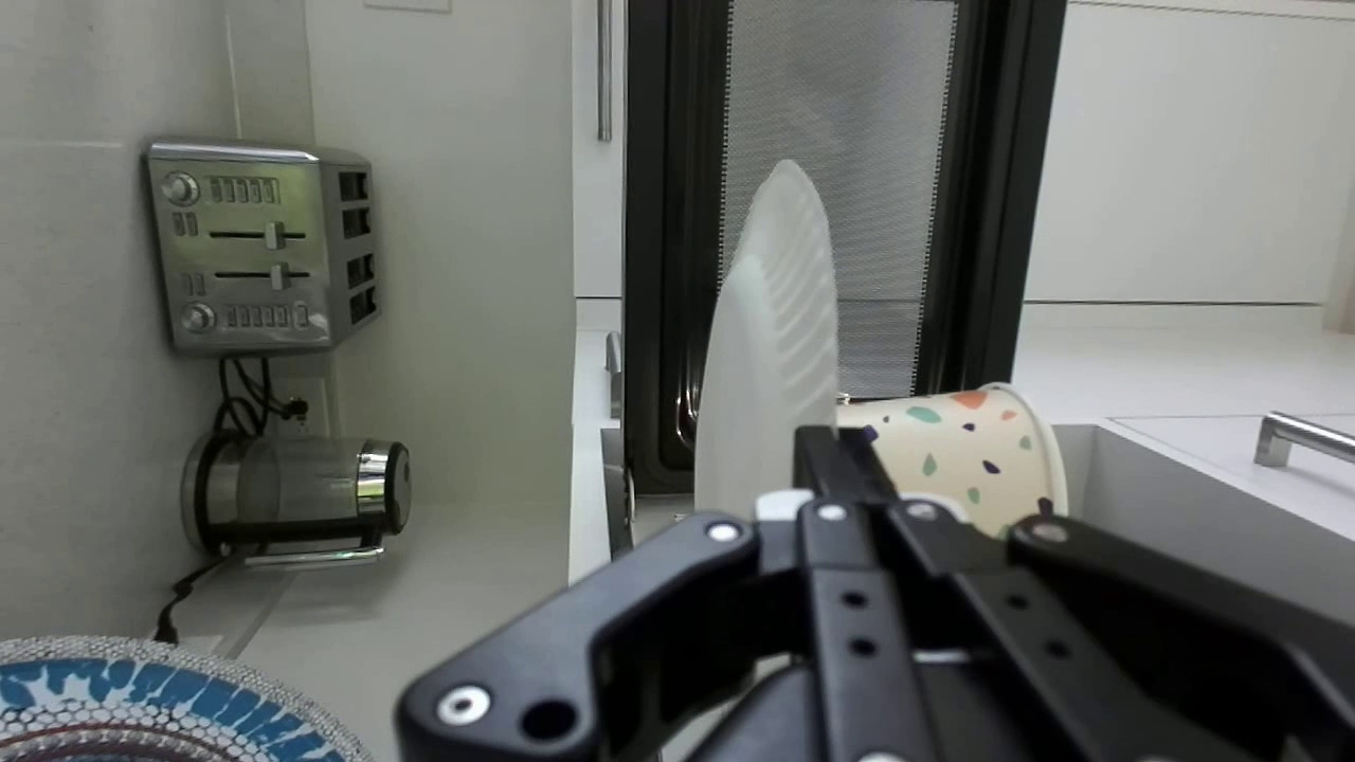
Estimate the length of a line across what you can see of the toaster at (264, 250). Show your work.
Real size ≈ 24.3 cm
Endpoints: (258, 143), (271, 352)
Size in the image = √((271 − 258)² + (352 − 143)²) = 209 px
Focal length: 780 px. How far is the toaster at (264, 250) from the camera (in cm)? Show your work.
Depth = focal length × real size / size in the image = 780 × 24.3 / 209 = 90.7 cm
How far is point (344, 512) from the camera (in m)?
1.002
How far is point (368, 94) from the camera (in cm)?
115.5
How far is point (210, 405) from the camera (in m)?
1.036
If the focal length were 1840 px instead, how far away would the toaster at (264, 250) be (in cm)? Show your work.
Depth = focal length × real size / size in the image = 1840 × 24.3 / 209 = 213.9 cm
